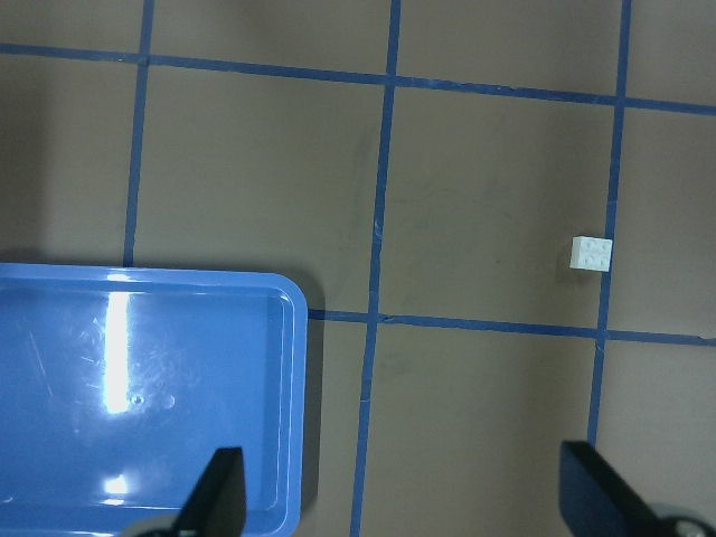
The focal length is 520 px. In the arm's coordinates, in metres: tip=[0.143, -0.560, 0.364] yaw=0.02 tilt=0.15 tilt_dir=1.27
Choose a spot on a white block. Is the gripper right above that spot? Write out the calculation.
White block: at (590, 252)
Going straight down, the gripper lands at: (357, 338)
Error right in the image: about 0.236 m
Error up in the image: about 0.082 m
Image right, in the arm's axes = (cos(yaw), sin(yaw)) = (cos(0.02), sin(0.02)) = (1.000, 0.020)
Image up, in the arm's axes = (-sin(yaw), cos(yaw)) = (-0.020, 1.000)
Move = error right * image right + error up * image up = 0.236 * (1.000, 0.020) + 0.082 * (-0.020, 1.000) = (0.234, 0.087) m
Target = tip + move = (0.143, -0.560) + (0.234, 0.087) = (0.377, -0.473) m
Length of the move = sqrt(0.234^2 + 0.087^2) = 0.250 m
Lined up (within 0.02 m)? 0.250 >= 0.02, so no
